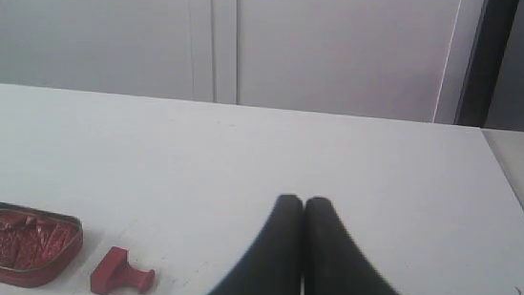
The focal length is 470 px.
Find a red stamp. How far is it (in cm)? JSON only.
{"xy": [120, 274], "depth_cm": 48.4}
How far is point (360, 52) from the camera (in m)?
1.03
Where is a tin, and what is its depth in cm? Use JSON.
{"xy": [36, 245], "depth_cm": 49.2}
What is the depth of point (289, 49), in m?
1.04
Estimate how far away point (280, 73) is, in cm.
106.6
